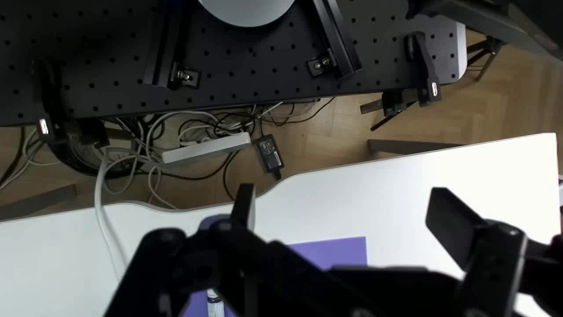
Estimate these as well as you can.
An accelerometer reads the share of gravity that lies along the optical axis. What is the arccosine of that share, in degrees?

About 10°.

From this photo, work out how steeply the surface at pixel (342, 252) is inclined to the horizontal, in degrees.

About 3°.

